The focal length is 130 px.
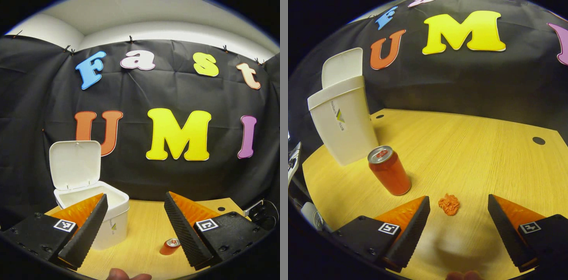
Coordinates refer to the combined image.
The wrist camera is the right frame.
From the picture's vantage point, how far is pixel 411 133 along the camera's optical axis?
483mm

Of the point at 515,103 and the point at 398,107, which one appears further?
the point at 398,107

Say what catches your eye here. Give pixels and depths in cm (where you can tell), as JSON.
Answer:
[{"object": "wooden desktop", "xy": [482, 156], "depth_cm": 31.9}, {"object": "crumpled paper", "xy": [449, 204], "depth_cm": 19.9}, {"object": "pop can", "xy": [389, 170], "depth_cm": 21.1}, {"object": "garbage bin", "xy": [343, 124]}]

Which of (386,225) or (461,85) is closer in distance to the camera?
(386,225)

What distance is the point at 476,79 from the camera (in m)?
0.411

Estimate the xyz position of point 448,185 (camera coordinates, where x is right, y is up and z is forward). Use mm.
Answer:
(41, -115, 257)

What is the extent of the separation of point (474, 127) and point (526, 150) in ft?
0.720

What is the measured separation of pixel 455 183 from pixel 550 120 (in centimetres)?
50.7

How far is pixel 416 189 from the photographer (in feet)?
0.856

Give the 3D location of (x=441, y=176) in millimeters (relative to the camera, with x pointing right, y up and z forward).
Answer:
(29, -98, 283)

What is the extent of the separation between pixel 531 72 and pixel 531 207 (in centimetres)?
48.7

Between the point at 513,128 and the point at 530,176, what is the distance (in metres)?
0.282

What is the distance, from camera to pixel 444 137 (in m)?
0.424

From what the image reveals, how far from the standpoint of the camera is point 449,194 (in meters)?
0.236

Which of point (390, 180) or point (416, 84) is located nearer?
point (390, 180)

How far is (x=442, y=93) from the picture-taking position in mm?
537

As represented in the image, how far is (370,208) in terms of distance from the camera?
225 millimetres

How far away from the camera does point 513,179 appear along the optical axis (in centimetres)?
22.7
